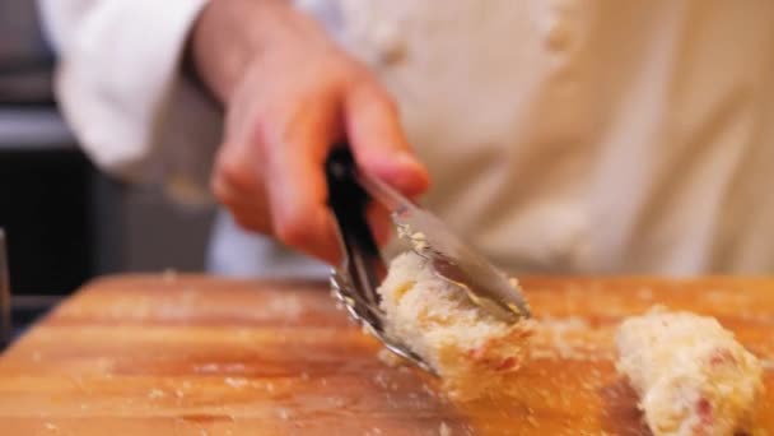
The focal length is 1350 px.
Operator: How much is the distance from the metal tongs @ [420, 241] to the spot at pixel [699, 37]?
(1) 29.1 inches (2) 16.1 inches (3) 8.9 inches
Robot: 2
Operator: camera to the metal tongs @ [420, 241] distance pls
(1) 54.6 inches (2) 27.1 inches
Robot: 2
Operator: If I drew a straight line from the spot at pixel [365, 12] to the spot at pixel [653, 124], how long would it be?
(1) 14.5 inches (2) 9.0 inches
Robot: 2
